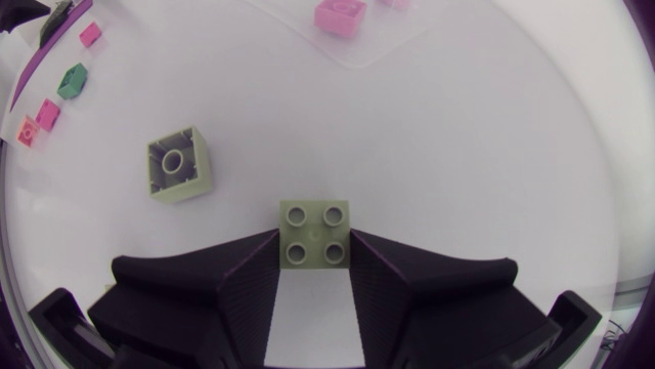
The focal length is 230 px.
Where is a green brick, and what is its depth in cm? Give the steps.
Position in the image: (314, 220)
Endpoints: (314, 201), (314, 268)
Span in the image = 268 - 201 = 67 px
Physical span: about 2.9 cm
Distance from the camera = focal length * physical span / span in the image = 230 * 2.9 / 67 = 10.0 cm
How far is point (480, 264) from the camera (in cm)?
4.4
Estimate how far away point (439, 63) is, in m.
0.17
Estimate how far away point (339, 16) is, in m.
0.14
